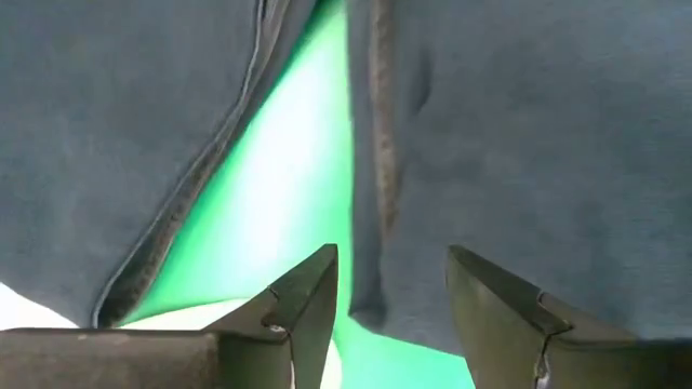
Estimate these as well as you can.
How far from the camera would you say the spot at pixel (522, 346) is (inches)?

2.5

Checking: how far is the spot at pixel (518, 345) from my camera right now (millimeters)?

64

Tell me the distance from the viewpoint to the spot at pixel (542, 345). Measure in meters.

0.057

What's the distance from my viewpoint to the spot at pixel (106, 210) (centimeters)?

22.6

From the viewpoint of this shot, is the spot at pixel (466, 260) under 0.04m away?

no

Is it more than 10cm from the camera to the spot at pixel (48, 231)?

yes

